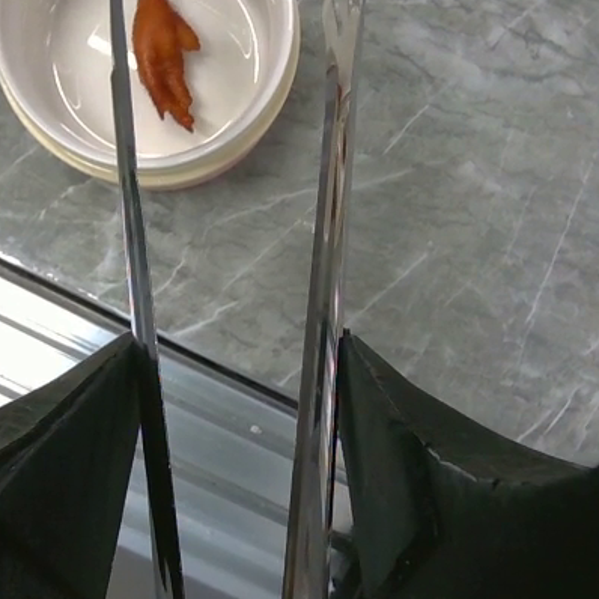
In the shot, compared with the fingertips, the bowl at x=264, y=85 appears higher.
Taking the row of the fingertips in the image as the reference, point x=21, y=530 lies below it.
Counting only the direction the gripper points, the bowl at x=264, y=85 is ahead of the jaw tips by 11 centimeters.
